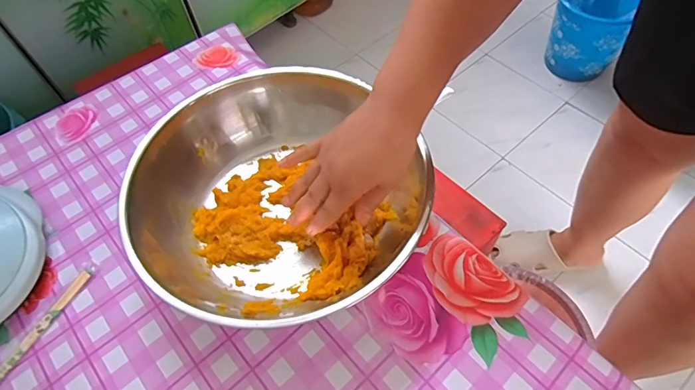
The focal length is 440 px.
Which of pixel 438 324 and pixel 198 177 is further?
pixel 198 177

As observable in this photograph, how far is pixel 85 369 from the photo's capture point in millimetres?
427

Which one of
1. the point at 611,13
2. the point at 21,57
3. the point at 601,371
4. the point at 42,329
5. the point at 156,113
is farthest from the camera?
the point at 611,13

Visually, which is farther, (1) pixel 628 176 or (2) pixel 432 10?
(1) pixel 628 176

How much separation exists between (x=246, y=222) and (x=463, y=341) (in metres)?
0.263

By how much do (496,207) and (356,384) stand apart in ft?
2.674

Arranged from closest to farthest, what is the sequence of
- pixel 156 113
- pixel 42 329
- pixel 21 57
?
1. pixel 42 329
2. pixel 156 113
3. pixel 21 57

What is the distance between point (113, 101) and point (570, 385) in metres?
0.668

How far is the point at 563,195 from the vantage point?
1.126 meters

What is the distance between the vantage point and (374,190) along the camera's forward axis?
40.3 cm

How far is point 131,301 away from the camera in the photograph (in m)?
0.463

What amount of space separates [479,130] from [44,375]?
1108 millimetres

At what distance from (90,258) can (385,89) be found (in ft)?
1.246

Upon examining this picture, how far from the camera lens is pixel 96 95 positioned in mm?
639

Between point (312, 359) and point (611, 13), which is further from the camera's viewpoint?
point (611, 13)

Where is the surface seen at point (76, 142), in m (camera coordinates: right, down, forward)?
(-0.367, -0.071, 0.592)

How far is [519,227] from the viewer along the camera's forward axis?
1.074 meters

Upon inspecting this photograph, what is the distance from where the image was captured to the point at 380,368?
414 millimetres

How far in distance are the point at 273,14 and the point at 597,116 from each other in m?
1.043

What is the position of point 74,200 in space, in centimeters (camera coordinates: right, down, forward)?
(-33.8, 0.7, 54.2)

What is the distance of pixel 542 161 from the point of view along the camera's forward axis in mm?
1189

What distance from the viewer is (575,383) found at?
398 mm

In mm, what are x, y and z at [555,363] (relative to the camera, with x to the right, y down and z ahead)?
(195, 158, 410)
